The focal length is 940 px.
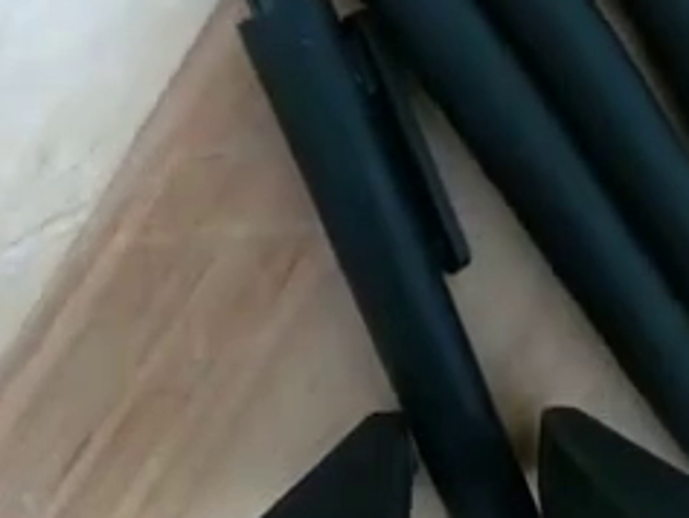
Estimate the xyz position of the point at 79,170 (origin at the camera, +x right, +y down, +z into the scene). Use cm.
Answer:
(-2.3, -0.8, 8.5)

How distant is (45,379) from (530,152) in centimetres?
4.9

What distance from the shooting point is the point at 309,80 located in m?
0.08

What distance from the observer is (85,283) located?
8.6cm

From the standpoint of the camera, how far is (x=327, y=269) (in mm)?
88

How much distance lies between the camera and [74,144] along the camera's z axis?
8.4cm

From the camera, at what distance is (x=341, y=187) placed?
3.27 inches

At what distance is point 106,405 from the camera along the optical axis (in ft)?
0.29

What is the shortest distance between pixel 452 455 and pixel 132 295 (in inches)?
1.30

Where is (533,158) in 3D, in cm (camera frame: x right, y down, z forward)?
(1.7, -0.9, 8.4)

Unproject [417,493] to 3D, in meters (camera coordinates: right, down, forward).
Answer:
(0.007, 0.023, 0.092)

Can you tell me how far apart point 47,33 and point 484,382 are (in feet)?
0.17

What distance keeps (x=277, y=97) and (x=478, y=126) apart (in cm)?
1.8

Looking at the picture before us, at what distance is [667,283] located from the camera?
0.290 feet

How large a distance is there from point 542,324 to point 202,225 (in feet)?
0.11

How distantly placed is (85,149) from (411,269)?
0.03 m

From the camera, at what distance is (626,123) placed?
0.08 m

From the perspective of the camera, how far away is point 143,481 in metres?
0.09
